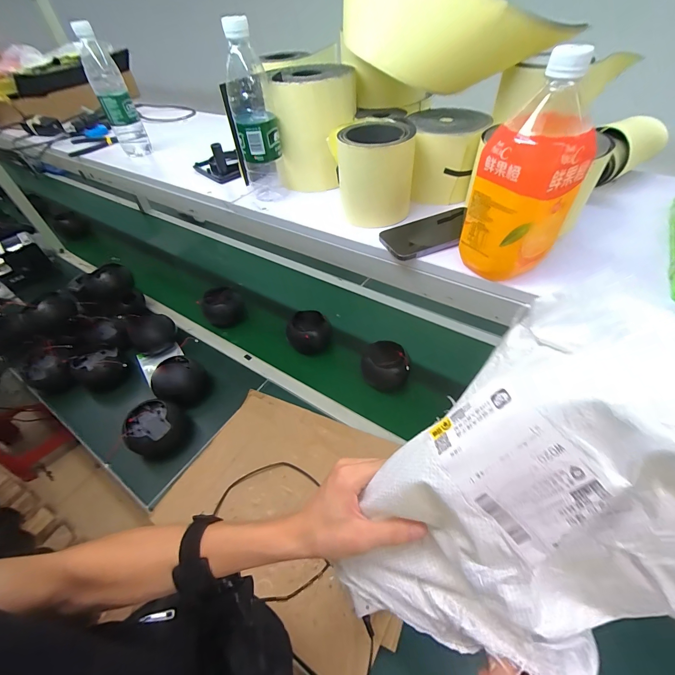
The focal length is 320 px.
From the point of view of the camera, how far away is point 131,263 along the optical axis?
1.524m

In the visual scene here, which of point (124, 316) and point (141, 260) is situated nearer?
point (124, 316)

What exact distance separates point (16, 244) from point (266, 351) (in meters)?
1.094

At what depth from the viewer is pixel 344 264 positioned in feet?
1.658

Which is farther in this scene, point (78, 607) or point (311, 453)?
point (311, 453)

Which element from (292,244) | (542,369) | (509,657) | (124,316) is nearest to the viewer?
(542,369)

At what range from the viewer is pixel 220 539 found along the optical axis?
0.320 meters

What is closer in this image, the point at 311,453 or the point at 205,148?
the point at 311,453

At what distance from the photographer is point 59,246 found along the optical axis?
4.724 ft

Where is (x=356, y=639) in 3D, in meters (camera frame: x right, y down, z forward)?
(0.031, 0.495, 0.532)

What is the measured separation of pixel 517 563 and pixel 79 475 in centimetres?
194.3

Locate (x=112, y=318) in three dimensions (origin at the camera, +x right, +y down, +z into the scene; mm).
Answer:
(-706, -59, 1019)

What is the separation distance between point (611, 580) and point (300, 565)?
1.781ft

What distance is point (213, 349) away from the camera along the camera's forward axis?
99.3cm

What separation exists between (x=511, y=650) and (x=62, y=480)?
1929 millimetres

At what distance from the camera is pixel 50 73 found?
0.959 m

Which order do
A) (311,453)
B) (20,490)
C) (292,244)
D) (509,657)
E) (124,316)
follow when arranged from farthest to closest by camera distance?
1. (20,490)
2. (124,316)
3. (311,453)
4. (292,244)
5. (509,657)

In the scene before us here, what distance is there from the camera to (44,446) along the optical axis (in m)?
1.543

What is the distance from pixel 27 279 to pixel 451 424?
1.691 meters

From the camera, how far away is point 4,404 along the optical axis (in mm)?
1220

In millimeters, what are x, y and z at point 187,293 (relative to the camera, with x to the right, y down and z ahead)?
(-687, -201, 1485)

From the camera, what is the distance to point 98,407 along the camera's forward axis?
922mm

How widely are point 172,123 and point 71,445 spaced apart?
4.998ft
